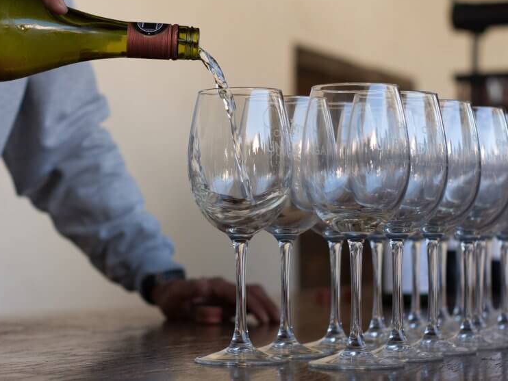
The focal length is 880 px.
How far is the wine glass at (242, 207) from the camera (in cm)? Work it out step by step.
Opposite edges: (239, 87), (239, 364)
Actual size ~ 20.2 cm
Apparent size = 364 - 87 = 277 px
Depth = focal length * actual size / apparent size = 880 * 20.2 / 277 = 64.2 cm
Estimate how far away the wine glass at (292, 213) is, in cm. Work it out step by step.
Opposite edges: (292, 95), (290, 359)
Actual size ~ 21.4 cm
Apparent size = sqrt((292 - 290)**2 + (359 - 95)**2) = 264 px
Depth = focal length * actual size / apparent size = 880 * 21.4 / 264 = 71.3 cm
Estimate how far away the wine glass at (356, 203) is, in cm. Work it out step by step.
Opposite edges: (354, 83), (354, 369)
Actual size ~ 20.9 cm
Apparent size = 369 - 83 = 286 px
Depth = focal length * actual size / apparent size = 880 * 20.9 / 286 = 64.3 cm
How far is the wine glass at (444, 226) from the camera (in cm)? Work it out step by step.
Opposite edges: (455, 101), (445, 354)
Actual size ~ 21.3 cm
Apparent size = sqrt((455 - 445)**2 + (354 - 101)**2) = 253 px
Depth = focal length * actual size / apparent size = 880 * 21.3 / 253 = 74.1 cm
